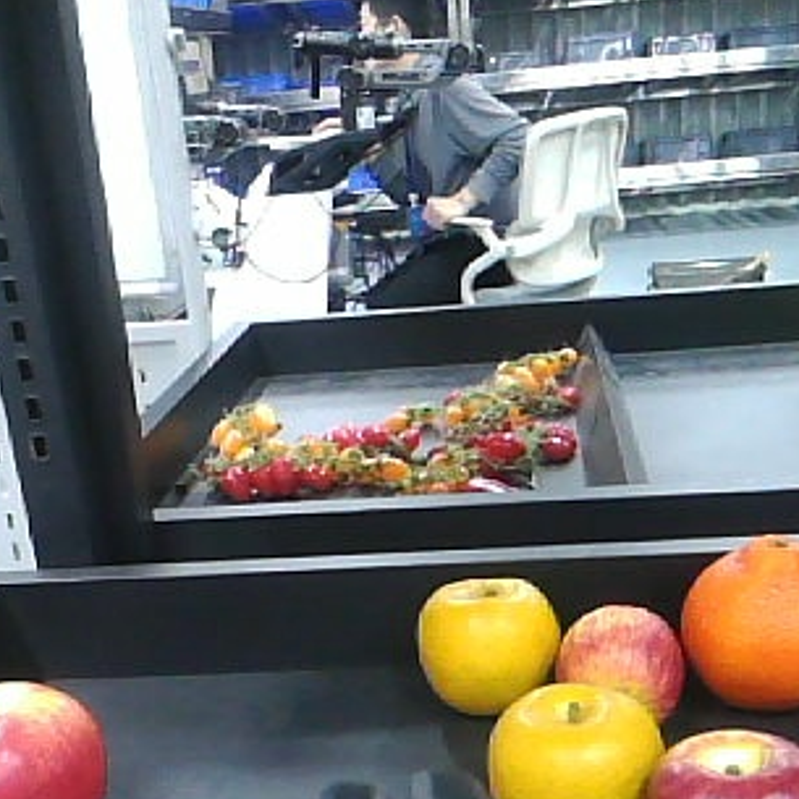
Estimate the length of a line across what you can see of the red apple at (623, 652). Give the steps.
Actual span ≈ 6.8 cm
Opposite edges: (569, 631), (686, 677)
Apparent span = √((686 − 569)² + (677 − 631)²) = 126 px
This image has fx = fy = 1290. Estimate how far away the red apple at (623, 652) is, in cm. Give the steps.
Depth = focal length × actual span ÷ apparent span = 1290 × 6.8 ÷ 126 = 69.6 cm
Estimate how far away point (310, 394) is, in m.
1.519
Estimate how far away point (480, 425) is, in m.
1.219
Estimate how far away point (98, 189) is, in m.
0.840
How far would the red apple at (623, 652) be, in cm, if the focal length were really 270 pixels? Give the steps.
Depth = focal length × actual span ÷ apparent span = 270 × 6.8 ÷ 126 = 14.6 cm
